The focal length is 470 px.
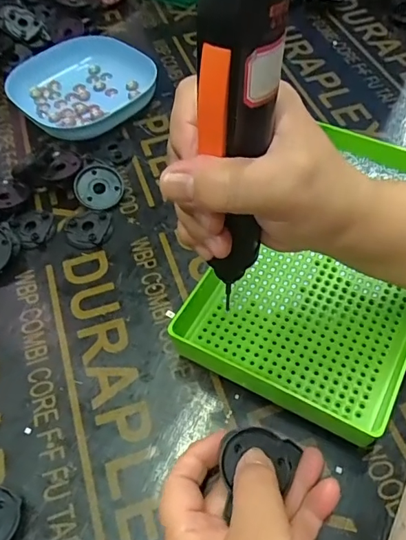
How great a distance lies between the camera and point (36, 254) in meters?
0.407

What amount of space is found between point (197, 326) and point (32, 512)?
158 mm

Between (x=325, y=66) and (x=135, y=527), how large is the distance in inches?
19.68

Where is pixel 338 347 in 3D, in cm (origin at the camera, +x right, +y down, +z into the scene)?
(9.5, 5.5, 32.6)

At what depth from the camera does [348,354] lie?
32.3 centimetres

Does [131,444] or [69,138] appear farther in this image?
[69,138]

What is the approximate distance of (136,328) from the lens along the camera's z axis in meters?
0.358

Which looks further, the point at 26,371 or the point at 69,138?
the point at 69,138

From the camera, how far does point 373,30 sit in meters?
0.582

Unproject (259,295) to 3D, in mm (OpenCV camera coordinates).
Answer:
(43, 19, 354)

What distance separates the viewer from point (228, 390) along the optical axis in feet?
1.061

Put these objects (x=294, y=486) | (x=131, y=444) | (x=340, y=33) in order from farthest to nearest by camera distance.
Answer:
1. (x=340, y=33)
2. (x=131, y=444)
3. (x=294, y=486)

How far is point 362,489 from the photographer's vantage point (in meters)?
0.283

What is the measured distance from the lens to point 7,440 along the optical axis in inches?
12.44

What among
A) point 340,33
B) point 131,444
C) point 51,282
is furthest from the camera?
point 340,33

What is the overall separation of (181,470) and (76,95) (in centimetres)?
42.3

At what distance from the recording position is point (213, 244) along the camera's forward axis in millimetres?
247

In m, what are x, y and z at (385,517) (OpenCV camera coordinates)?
(0.110, 0.149, 0.274)

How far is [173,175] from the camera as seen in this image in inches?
8.03

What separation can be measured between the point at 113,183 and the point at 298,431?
27.0 cm

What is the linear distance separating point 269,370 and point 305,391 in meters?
0.028

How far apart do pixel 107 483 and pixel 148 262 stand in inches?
6.82

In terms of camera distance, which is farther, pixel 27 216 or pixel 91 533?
pixel 27 216
